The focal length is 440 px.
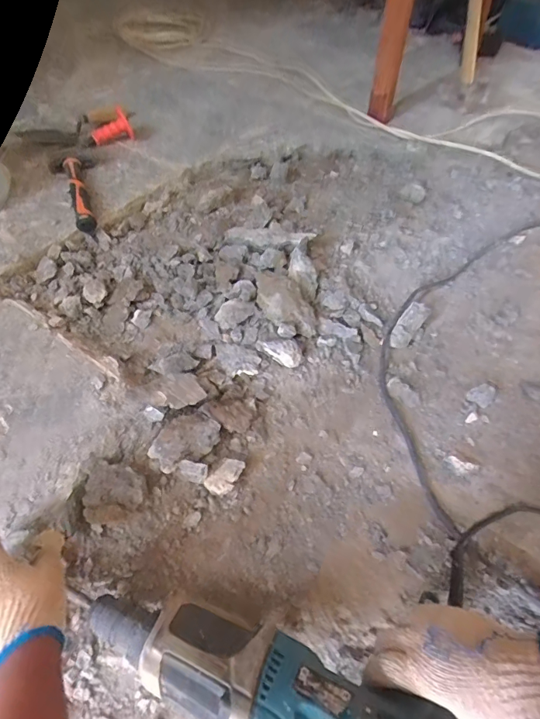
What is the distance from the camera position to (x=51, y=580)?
1.403ft

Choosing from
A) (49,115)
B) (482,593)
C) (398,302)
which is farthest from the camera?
(49,115)

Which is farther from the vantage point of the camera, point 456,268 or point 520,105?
point 520,105

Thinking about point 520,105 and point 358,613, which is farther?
point 520,105

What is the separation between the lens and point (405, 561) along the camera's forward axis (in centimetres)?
54.4

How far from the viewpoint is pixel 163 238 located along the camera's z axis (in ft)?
3.094

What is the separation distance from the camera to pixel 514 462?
64.9 centimetres

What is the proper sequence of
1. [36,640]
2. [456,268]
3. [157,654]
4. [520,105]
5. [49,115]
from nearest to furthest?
[36,640] → [157,654] → [456,268] → [49,115] → [520,105]

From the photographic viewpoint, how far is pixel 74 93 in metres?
1.291

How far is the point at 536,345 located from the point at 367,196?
53.6 centimetres

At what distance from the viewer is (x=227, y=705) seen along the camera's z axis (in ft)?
1.218

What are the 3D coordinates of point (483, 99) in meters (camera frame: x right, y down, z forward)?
(0.708, -0.862, 1.449)

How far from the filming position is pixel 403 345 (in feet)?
2.483

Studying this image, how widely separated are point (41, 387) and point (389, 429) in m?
0.524

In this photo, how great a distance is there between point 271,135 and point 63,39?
99.5 cm

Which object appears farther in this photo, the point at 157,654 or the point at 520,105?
the point at 520,105

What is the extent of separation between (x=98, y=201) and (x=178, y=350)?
0.465m

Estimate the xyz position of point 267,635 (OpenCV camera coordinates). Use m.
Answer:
(-0.003, 0.263, 0.416)

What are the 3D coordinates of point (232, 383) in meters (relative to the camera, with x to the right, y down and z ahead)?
(-0.059, 0.038, 0.683)

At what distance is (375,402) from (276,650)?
15.05 inches

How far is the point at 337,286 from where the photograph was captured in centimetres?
83.2

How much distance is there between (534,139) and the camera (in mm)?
1385

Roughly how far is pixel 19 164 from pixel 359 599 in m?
1.128
